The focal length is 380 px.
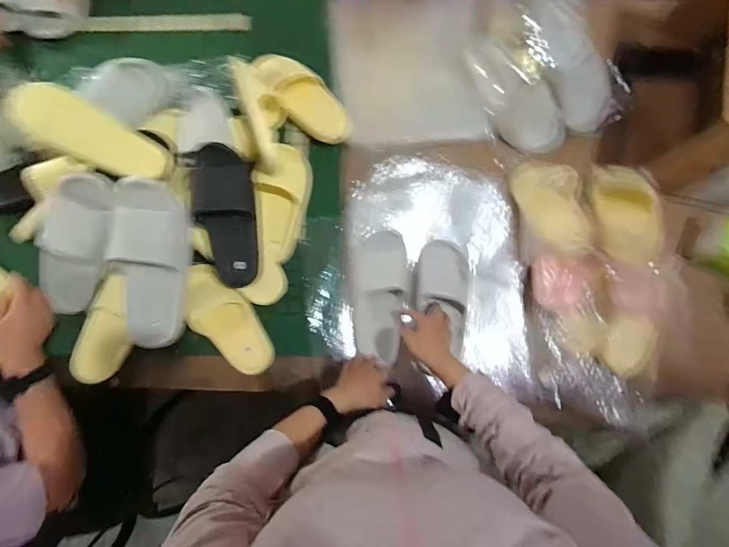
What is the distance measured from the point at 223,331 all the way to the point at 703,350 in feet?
3.013

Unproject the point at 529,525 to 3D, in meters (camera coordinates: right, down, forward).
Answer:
(0.118, 0.180, 0.270)

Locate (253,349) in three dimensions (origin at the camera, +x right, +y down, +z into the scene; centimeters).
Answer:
(-20.9, 14.2, 70.7)

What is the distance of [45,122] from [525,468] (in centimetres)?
85.3

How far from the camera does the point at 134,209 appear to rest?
2.058 feet

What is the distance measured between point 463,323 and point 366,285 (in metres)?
0.194

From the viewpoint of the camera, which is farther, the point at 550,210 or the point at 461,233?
the point at 461,233

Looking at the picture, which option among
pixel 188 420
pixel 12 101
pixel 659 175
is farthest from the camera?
pixel 188 420

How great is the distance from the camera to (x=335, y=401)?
55.6cm

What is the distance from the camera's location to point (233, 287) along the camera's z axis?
70.2 cm

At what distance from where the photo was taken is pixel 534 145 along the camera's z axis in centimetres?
76.9

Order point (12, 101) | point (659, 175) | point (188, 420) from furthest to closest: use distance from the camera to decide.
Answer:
point (188, 420)
point (659, 175)
point (12, 101)

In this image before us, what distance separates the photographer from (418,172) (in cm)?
79.1

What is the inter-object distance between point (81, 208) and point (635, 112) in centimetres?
116.3

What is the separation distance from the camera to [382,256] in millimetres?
730

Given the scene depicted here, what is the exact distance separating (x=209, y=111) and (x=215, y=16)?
0.334 m

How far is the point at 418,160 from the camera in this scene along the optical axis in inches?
30.92

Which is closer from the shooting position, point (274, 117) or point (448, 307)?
point (448, 307)

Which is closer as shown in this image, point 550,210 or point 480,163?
point 550,210

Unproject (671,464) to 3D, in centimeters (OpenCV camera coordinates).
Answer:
(54.1, 33.6, 66.5)

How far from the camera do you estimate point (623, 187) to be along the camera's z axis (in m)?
0.629

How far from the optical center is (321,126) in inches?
30.32

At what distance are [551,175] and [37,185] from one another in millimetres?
890
